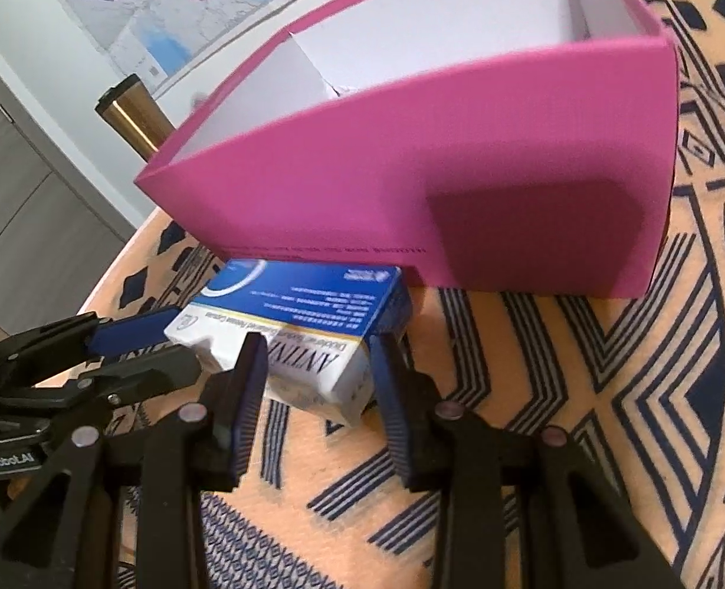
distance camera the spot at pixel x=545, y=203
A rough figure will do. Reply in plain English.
It's 10 cm away.
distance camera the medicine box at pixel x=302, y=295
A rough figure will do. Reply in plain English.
It's 15 cm away.
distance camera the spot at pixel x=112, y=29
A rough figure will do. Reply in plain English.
It's 43 cm away.
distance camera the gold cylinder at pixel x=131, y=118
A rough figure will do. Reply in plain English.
It's 39 cm away.
